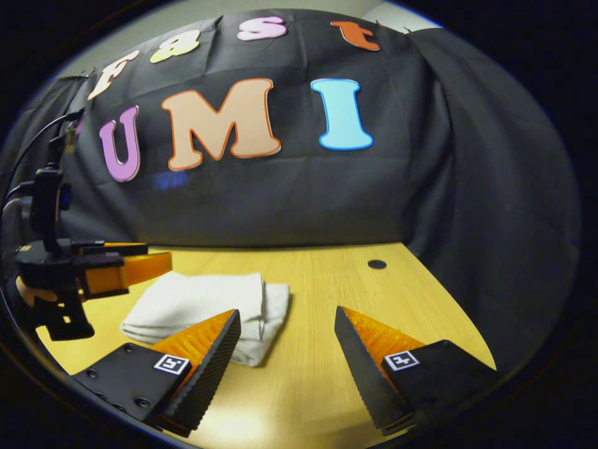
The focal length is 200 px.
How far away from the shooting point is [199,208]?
61.7cm

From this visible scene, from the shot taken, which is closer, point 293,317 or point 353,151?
point 293,317

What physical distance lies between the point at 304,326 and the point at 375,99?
2.347 ft

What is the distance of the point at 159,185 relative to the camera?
1.875 feet

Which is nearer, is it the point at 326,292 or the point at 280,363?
the point at 280,363

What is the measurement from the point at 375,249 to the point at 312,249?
0.206 meters

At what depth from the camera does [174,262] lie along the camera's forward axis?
577 millimetres

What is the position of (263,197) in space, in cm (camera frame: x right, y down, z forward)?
(-10.8, -9.3, 60.4)

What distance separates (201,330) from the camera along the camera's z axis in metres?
0.098

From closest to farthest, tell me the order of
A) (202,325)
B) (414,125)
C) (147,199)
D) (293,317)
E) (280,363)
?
(202,325) → (280,363) → (293,317) → (414,125) → (147,199)

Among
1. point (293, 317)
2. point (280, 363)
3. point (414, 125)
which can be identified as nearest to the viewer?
point (280, 363)

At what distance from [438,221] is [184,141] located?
91.1 centimetres

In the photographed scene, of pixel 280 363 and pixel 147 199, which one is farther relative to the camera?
pixel 147 199

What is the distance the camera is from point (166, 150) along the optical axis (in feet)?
1.708

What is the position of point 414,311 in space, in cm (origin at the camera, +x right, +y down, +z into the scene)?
(23.5, 19.3, 31.5)

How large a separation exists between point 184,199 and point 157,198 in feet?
0.395

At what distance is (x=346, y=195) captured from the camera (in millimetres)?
583

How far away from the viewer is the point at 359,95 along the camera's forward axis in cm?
47.8

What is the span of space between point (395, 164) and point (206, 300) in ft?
2.112

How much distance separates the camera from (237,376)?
20.2 cm

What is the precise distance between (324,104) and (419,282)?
61.2cm

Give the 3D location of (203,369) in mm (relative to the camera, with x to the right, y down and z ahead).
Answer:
(-42, 76, 60)

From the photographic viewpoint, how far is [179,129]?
0.493 m
